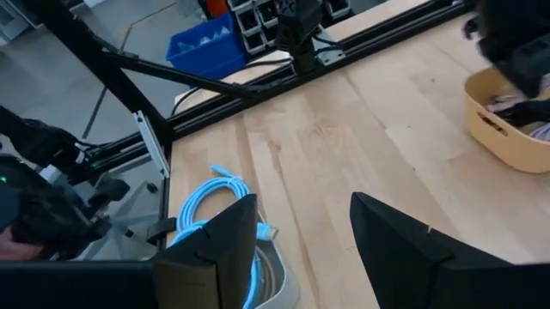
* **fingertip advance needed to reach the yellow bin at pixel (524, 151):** 0.21 m
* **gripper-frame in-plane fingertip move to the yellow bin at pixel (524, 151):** 0.28 m to the right, 0.05 m down
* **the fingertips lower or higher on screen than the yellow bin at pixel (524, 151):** lower
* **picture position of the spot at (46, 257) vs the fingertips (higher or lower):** lower
